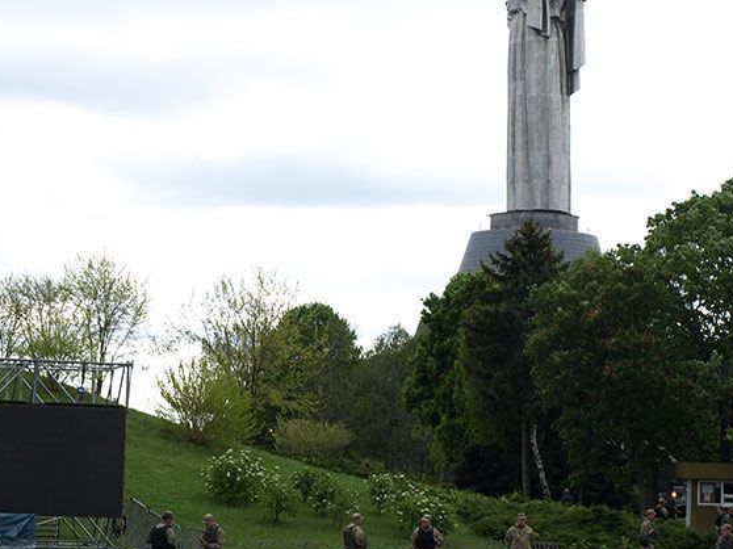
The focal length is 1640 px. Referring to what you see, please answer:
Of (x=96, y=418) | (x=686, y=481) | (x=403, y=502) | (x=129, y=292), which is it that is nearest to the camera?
(x=96, y=418)

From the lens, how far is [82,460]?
31973 mm

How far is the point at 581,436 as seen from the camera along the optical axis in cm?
5743

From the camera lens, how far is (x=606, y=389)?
2205 inches

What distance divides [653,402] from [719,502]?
4.00m

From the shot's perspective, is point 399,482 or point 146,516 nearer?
point 146,516

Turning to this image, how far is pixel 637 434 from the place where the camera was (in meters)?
57.0

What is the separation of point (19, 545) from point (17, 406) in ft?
9.02

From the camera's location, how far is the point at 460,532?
4213cm

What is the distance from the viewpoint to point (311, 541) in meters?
37.2

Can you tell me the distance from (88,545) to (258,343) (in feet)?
147

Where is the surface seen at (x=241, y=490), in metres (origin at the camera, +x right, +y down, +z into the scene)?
(-3.12, 5.38, 41.00)

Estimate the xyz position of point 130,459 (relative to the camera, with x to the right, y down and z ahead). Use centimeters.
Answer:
(-647, 506, 4528)

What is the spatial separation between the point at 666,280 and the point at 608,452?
7.34 m

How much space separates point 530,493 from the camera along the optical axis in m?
62.9

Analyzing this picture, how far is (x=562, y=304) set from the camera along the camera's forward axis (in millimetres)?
58731

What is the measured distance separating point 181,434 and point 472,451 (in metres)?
21.9

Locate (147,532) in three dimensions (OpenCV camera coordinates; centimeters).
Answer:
(-453, 535, 3416)

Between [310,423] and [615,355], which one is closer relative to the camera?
[615,355]

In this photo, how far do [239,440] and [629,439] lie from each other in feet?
46.2

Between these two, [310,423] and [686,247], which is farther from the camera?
[310,423]

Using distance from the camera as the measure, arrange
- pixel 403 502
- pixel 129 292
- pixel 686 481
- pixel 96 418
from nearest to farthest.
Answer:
pixel 96 418 → pixel 403 502 → pixel 686 481 → pixel 129 292

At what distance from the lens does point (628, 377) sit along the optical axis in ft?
182
